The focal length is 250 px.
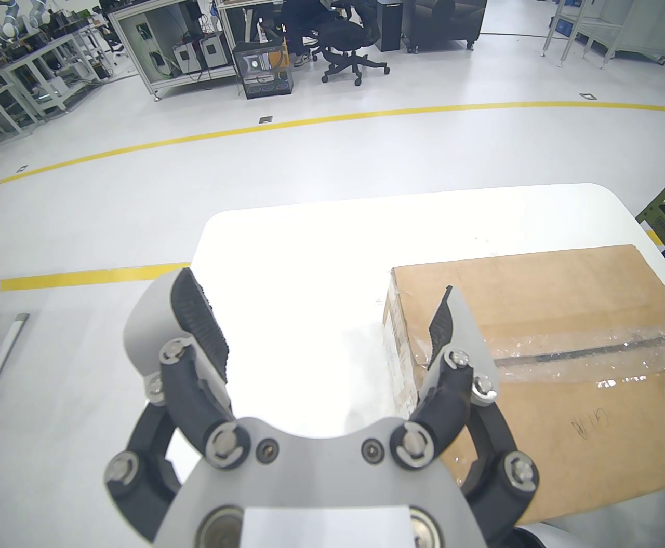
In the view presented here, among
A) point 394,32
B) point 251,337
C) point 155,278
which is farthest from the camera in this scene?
point 394,32

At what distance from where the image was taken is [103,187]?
1.808 metres

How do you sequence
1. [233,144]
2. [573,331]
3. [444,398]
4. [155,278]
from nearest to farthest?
[444,398], [573,331], [155,278], [233,144]

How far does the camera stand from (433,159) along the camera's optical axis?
162.7 centimetres

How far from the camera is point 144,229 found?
1.511 meters

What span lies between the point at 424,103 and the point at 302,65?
161.8 centimetres

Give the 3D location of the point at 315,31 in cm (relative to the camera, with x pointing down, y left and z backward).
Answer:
(-261.4, 8.8, -250.2)

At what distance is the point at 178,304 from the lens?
87 millimetres

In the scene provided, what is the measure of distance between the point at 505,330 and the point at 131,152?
2.815 metres

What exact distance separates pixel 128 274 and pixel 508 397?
1663 millimetres

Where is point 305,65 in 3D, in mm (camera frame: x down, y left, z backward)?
(-2404, 206, -2724)

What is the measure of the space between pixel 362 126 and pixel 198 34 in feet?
6.759

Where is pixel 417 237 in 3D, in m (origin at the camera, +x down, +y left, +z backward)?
(-0.082, -0.197, -0.518)

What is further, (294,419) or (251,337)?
(251,337)

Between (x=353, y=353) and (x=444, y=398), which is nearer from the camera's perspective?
(x=444, y=398)

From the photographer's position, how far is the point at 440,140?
173.7 centimetres

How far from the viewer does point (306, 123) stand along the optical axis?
2.009 meters

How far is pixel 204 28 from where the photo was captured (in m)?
2.399

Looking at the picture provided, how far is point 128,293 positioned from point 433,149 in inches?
81.41

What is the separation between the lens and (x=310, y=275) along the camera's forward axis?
1.633ft

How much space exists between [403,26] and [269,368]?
153.55 inches

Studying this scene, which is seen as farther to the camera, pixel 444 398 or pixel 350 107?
pixel 350 107

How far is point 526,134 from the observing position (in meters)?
1.716
